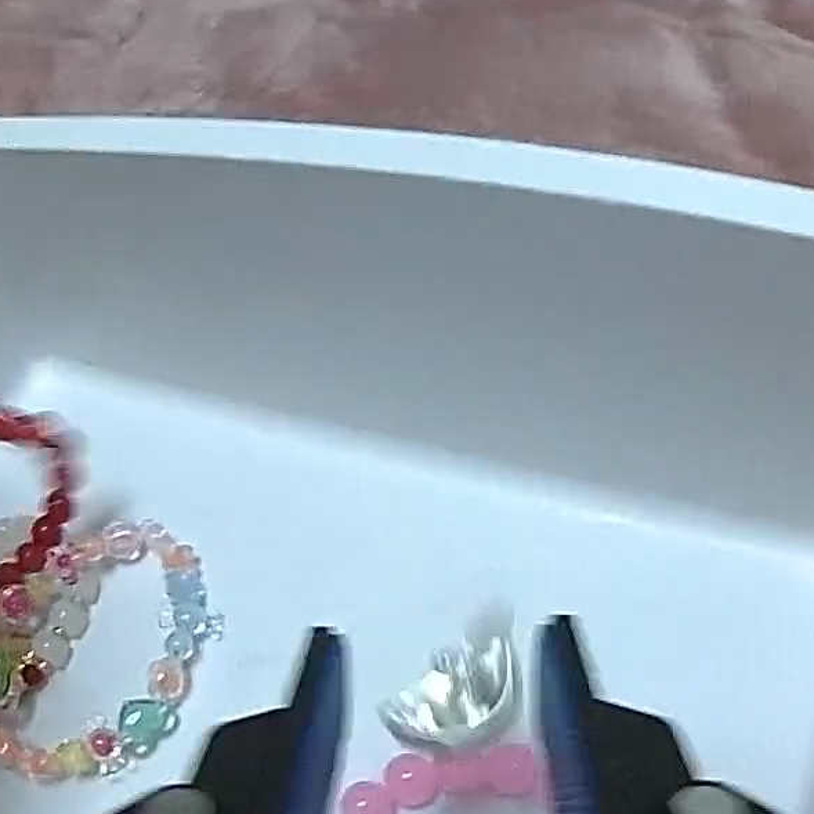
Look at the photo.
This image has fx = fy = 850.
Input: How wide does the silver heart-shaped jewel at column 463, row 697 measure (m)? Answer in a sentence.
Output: The silver heart-shaped jewel at column 463, row 697 is approximately 0.034 m in width.
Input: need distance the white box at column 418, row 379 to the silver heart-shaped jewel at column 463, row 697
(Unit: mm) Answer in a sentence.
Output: In the real scene, the white box at column 418, row 379 and the silver heart-shaped jewel at column 463, row 697 are separated by 80 mm, point to point.
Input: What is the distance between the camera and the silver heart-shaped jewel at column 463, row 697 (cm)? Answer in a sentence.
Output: The depth of the silver heart-shaped jewel at column 463, row 697 is 19.8 cm.
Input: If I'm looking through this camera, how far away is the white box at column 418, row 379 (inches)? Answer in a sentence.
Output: The distance between the lens and the white box at column 418, row 379 is 8.4 in.
